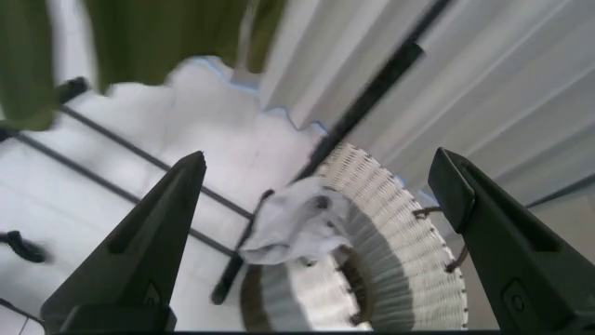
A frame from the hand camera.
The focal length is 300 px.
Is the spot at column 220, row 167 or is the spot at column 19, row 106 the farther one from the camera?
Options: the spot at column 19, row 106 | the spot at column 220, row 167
the spot at column 220, row 167

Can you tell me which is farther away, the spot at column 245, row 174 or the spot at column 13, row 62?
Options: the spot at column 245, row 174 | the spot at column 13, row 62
the spot at column 245, row 174

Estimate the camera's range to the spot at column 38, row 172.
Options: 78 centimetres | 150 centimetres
78 centimetres

